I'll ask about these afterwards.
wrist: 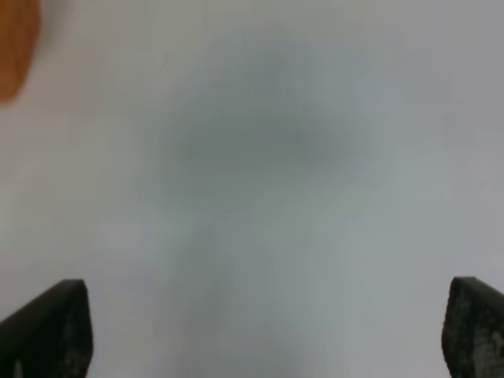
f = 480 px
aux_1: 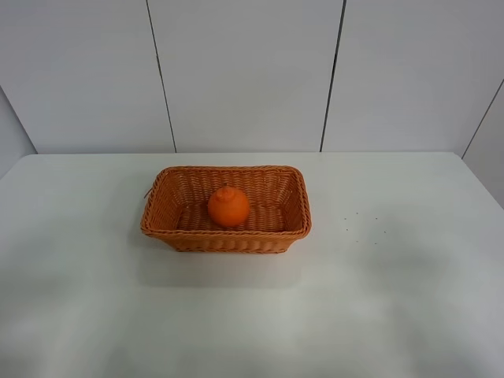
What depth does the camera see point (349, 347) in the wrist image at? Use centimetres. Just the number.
34.5
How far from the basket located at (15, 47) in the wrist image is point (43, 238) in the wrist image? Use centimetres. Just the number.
15.3
